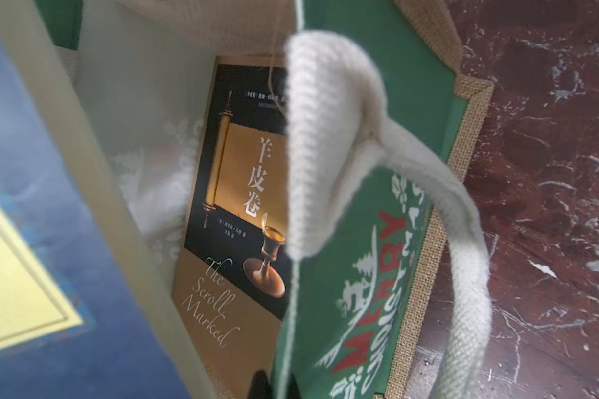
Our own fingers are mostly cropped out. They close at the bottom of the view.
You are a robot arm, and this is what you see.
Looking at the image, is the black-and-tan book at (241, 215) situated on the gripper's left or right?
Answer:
left
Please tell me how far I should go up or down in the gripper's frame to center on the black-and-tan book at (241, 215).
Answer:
0.9 inches down
